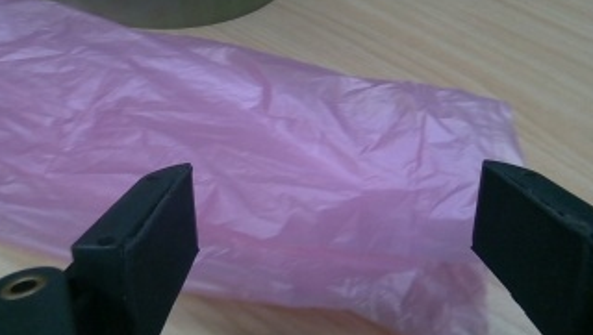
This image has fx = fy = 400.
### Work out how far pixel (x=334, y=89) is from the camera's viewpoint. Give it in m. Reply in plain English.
From where the picture was taken, pixel (x=334, y=89) is about 0.193 m away.

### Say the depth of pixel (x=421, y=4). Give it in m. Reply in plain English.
The z-distance from the camera to pixel (x=421, y=4) is 0.260 m.

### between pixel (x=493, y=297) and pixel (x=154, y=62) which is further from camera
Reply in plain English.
Of the two, pixel (x=493, y=297) and pixel (x=154, y=62), the farther is pixel (x=154, y=62).

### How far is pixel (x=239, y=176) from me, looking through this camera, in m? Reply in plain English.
The distance from the camera to pixel (x=239, y=176) is 0.161 m.

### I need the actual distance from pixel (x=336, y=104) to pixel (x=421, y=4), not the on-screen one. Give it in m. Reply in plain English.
The straight-line distance between pixel (x=336, y=104) and pixel (x=421, y=4) is 0.125 m.

